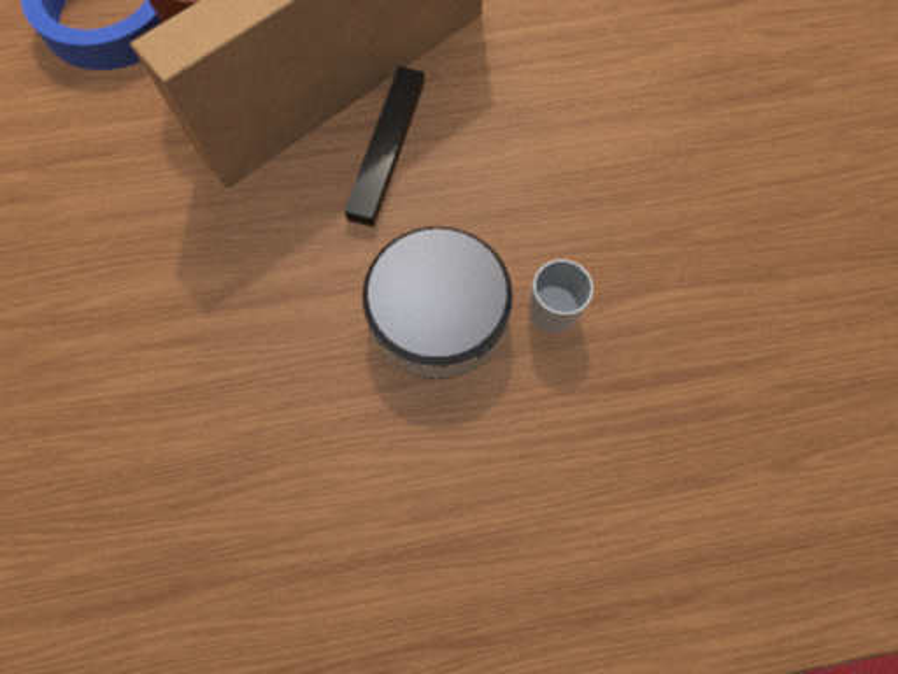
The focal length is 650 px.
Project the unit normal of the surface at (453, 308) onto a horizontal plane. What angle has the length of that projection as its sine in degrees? 0 deg.
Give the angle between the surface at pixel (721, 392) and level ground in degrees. 0 deg.
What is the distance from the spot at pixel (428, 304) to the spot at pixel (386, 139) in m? 0.129 m.
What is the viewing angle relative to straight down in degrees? 19 deg.
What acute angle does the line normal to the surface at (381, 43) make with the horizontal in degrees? 0 deg.
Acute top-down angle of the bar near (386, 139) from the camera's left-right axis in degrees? 75 deg.
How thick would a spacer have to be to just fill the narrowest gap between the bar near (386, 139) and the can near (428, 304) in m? 0.029 m.
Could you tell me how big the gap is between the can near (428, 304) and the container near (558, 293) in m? 0.011 m.
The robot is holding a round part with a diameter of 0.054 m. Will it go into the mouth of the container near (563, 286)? No.
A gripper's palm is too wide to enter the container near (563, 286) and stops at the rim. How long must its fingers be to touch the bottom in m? 0.032 m.
